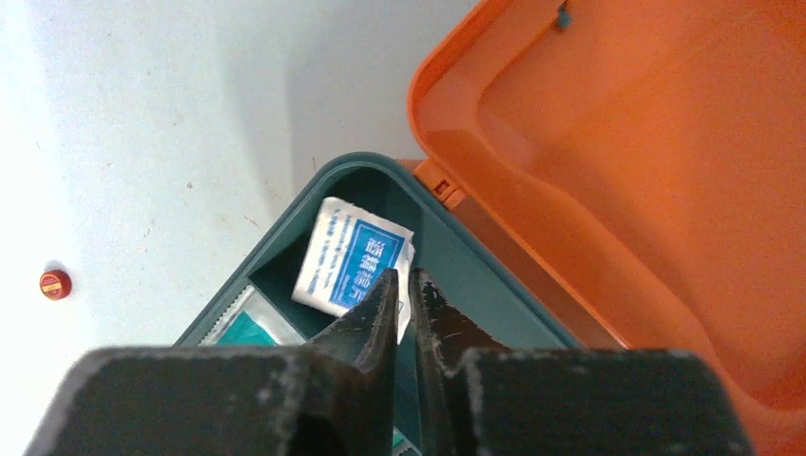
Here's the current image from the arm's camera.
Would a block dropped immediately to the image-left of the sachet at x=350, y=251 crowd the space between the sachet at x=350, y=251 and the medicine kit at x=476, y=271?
no
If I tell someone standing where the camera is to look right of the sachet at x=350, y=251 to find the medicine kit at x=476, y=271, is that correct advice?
yes
